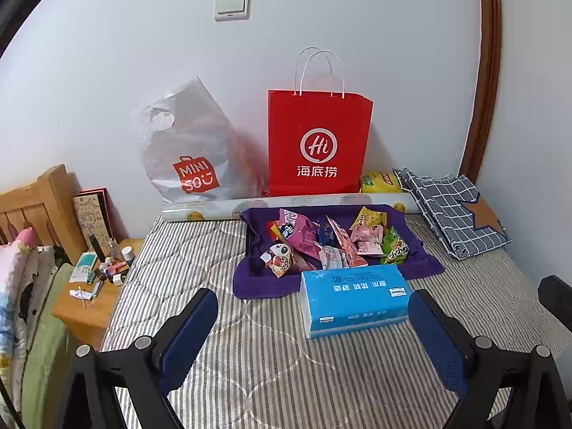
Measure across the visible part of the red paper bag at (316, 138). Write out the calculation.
True size ≈ 22.5 cm
Edges: (268, 138), (367, 138)
Size in pixels = 367 − 268 = 99 px
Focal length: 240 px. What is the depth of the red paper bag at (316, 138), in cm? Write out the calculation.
Distance from the camera = focal length × true size / size in pixels = 240 × 22.5 / 99 = 54.5 cm
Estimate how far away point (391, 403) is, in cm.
23.8
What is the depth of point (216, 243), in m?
0.474
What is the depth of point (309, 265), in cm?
42.2
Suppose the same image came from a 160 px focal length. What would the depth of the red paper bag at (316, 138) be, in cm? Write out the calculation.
Distance from the camera = focal length × true size / size in pixels = 160 × 22.5 / 99 = 36.4 cm
